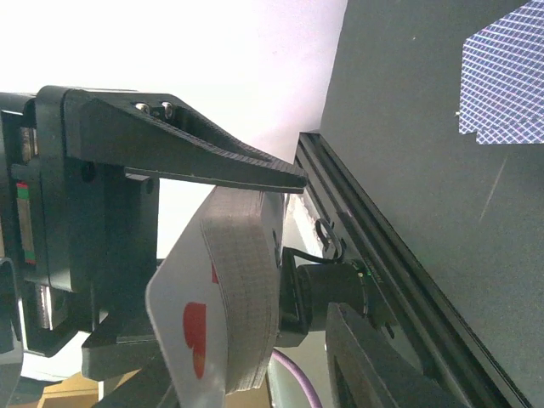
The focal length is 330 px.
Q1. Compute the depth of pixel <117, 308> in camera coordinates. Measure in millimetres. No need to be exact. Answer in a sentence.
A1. Seen from the camera, pixel <117, 308> lies at a depth of 135 millimeters.

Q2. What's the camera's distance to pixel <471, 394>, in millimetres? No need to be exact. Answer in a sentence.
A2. Pixel <471, 394> appears at a camera distance of 205 millimeters.

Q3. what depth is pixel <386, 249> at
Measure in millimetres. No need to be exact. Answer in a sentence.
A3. The depth of pixel <386, 249> is 304 millimeters.

